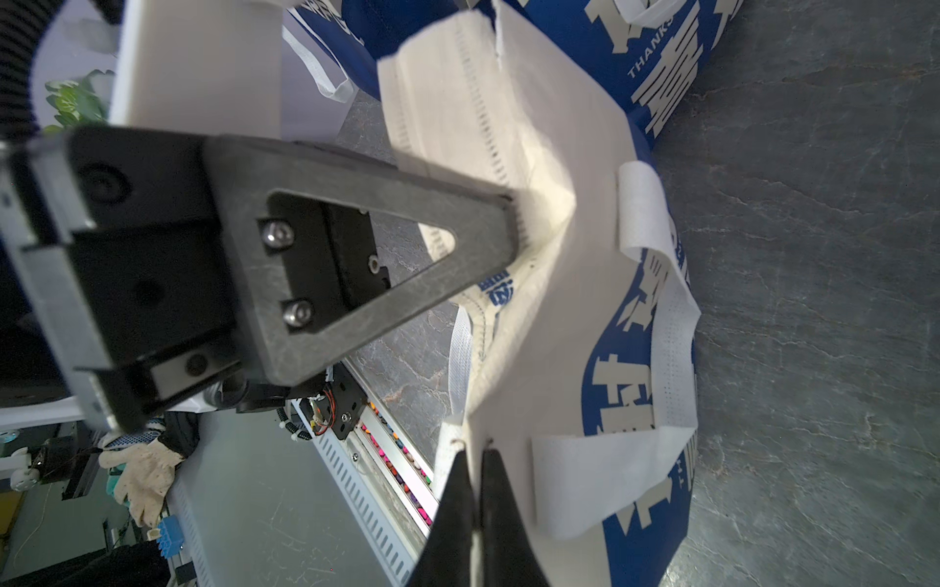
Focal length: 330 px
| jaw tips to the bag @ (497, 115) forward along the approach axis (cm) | 3.3 |
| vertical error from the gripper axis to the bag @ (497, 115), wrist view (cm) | 8.6 up |
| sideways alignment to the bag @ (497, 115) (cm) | 0.6 right |
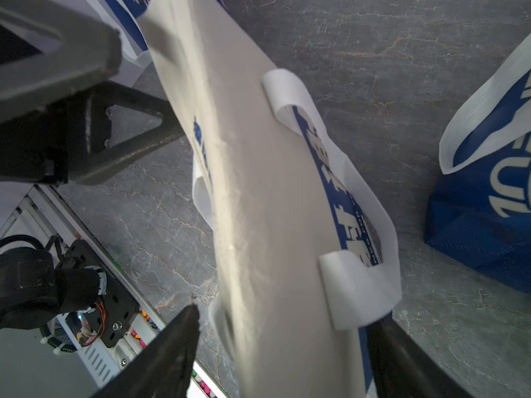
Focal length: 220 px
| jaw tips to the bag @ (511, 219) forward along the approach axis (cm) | 7.0 |
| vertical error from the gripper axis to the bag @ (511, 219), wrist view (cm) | 0.4 up |
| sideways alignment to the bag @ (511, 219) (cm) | 16.0 right |
